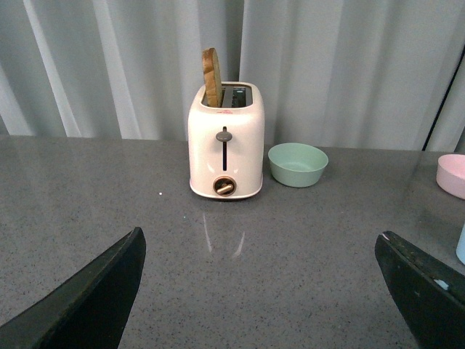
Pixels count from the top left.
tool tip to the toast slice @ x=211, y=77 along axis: 429 mm
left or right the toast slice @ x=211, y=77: left
